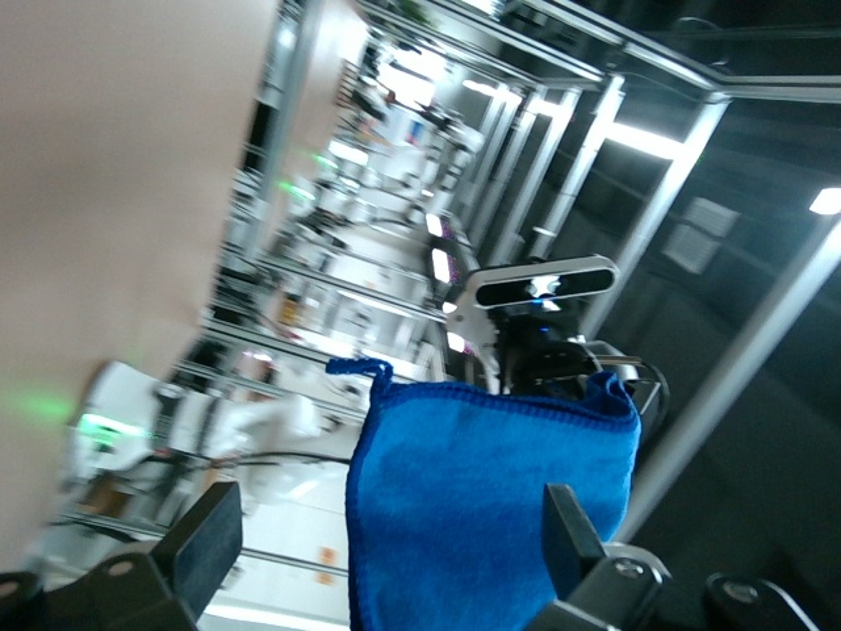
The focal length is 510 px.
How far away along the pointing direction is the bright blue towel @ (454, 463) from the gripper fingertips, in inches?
1.8 in
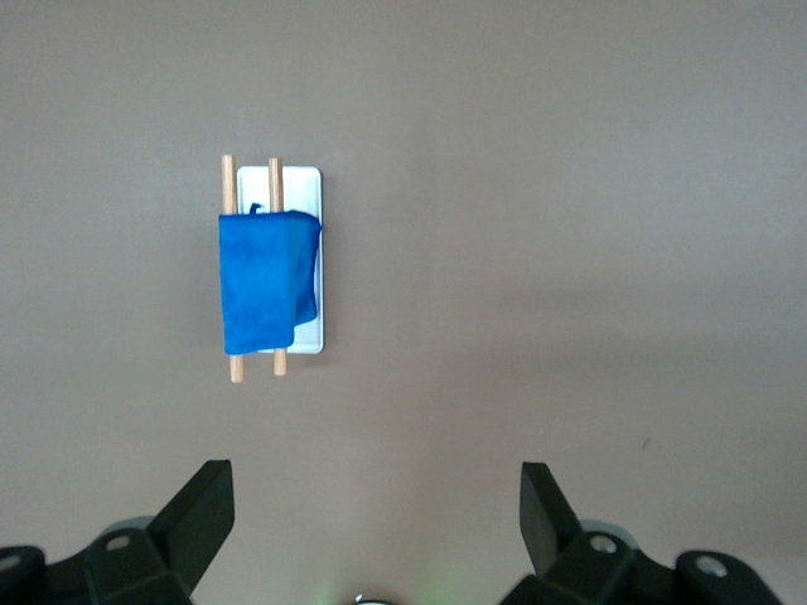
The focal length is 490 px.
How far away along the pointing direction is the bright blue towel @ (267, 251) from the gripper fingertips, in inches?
14.5 in
